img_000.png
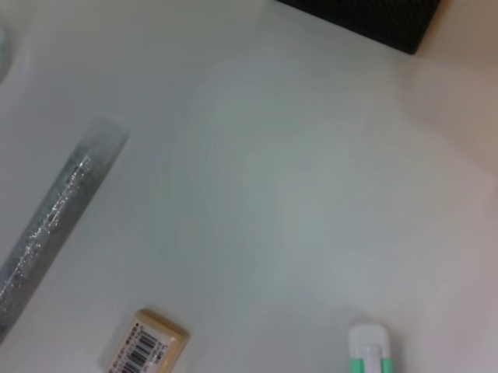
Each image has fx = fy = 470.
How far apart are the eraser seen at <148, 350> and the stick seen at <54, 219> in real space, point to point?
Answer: 69 mm
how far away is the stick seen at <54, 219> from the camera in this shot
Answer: 202 mm
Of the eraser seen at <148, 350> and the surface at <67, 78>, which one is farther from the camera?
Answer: the surface at <67, 78>
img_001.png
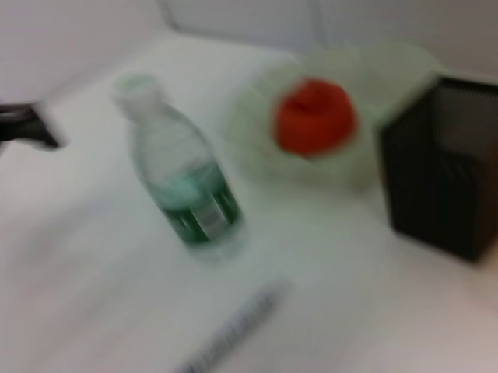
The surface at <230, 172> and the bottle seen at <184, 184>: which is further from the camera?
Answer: the surface at <230, 172>
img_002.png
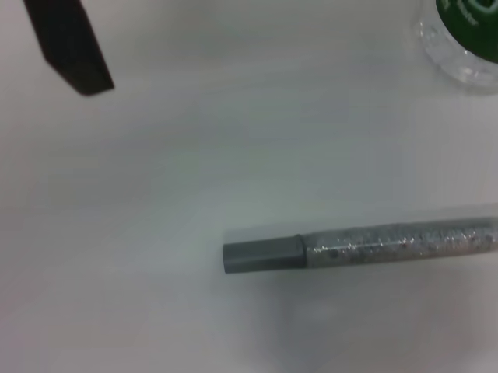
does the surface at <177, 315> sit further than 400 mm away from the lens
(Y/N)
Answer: N
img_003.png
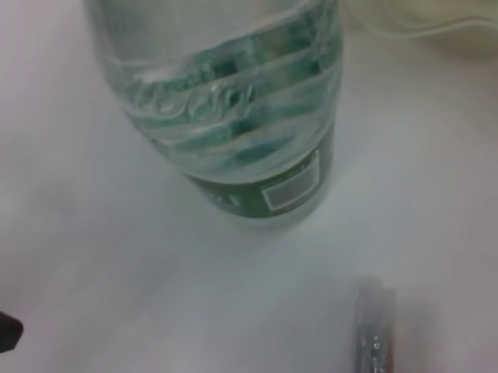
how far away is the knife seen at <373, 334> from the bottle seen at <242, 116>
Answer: 127 mm
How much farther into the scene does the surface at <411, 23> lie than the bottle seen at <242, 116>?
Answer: 124 mm
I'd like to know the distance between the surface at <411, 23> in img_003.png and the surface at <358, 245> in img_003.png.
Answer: 111 mm
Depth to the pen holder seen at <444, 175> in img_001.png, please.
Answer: 300 mm
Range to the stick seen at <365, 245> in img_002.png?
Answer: 188 mm
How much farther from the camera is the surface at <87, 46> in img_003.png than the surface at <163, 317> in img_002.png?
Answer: 58 mm
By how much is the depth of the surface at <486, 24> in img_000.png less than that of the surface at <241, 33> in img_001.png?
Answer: 550 mm
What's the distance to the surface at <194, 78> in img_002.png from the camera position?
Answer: 211 mm
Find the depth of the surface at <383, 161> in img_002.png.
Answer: 204 mm
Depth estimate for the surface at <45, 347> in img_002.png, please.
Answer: 187 mm
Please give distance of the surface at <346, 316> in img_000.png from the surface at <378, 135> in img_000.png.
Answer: 76 mm
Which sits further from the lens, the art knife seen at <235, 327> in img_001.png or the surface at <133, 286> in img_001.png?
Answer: the surface at <133, 286> in img_001.png
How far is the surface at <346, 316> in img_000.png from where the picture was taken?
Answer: 189 mm
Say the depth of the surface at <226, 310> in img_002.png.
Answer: 190 mm
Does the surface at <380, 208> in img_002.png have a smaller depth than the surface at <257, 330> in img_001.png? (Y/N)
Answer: Y
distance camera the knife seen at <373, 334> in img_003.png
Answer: 192 mm
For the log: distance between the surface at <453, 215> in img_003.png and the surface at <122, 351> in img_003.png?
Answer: 153 mm
